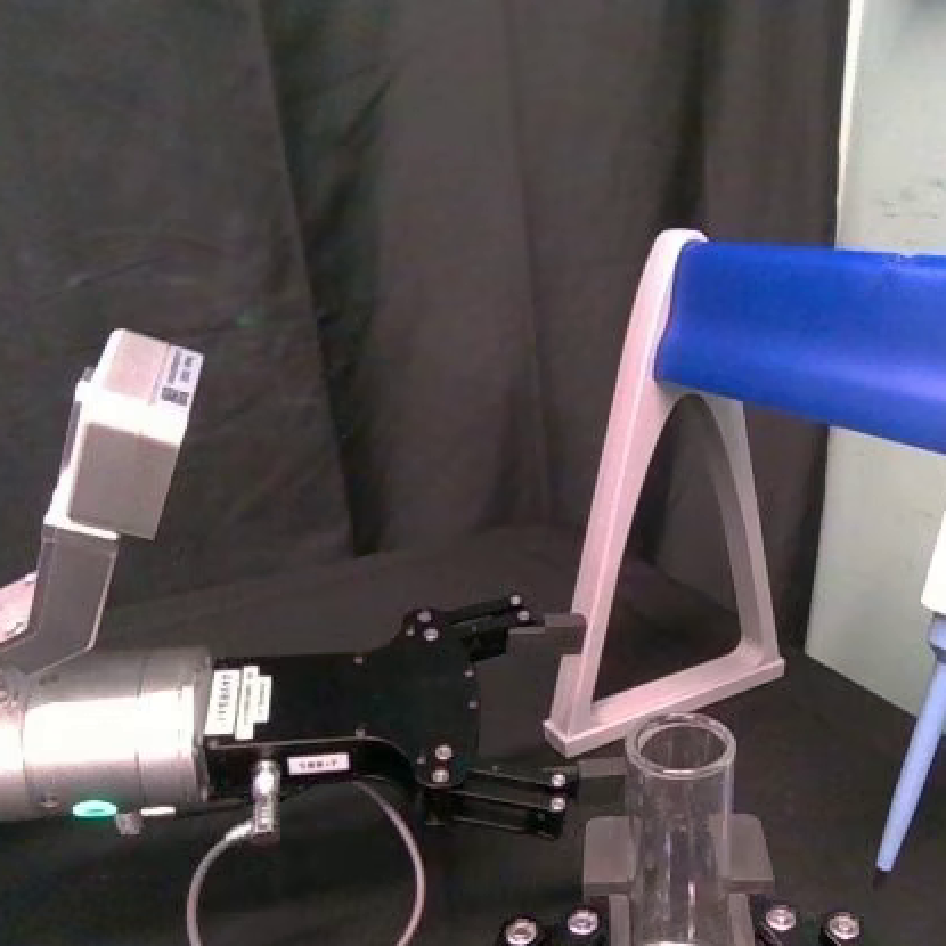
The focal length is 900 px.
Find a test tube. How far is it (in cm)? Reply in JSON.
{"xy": [682, 753], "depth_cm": 14.5}
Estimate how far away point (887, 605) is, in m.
0.95
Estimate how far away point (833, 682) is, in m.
0.58
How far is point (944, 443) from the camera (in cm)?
32.5
